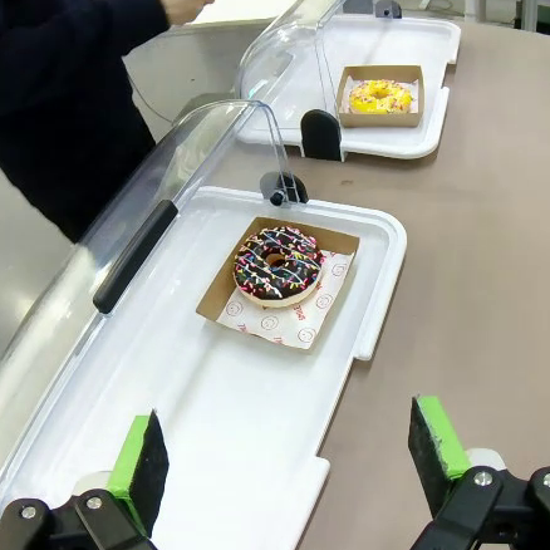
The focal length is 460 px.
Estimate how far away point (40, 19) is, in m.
0.454
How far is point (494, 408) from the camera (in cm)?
37.4
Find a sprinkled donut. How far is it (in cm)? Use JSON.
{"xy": [278, 264], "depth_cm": 46.9}
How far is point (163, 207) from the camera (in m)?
0.312
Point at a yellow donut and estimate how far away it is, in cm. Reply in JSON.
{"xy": [378, 97], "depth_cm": 63.9}
